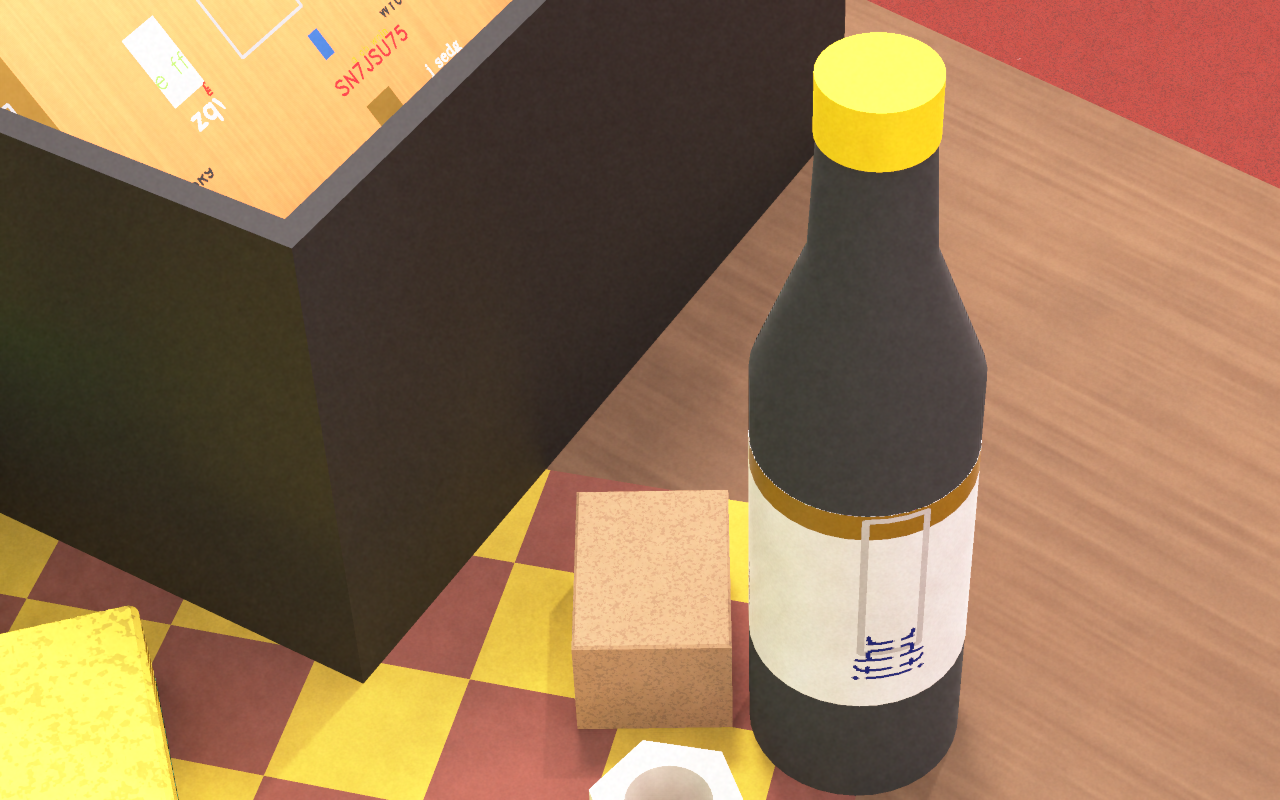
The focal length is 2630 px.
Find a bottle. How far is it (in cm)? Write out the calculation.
Location: (864, 445)
Endpoints: (748, 414), (983, 414)
Size in the image = 983 - 748 = 235 px
Actual size ≈ 5.9 cm
Depth = focal length × actual size / size in the image = 2630 × 5.9 / 235 = 66.0 cm
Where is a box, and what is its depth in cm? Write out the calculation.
Location: (652, 610)
Endpoints: (649, 491), (652, 727)
Size in the image = √((652 - 649)² + (727 - 491)²) = 236 px
Actual size ≈ 6.9 cm
Depth = focal length × actual size / size in the image = 2630 × 6.9 / 236 = 76.9 cm
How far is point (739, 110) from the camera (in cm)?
86.7
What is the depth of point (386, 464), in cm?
73.7
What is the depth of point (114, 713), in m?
0.722
